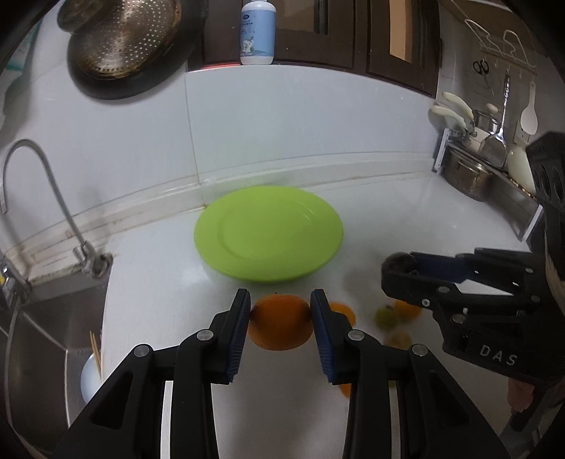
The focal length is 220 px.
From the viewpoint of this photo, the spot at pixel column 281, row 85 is 0.302 metres away.
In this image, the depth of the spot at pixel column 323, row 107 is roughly 0.355 metres.
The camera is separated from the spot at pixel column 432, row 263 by 0.127 metres.
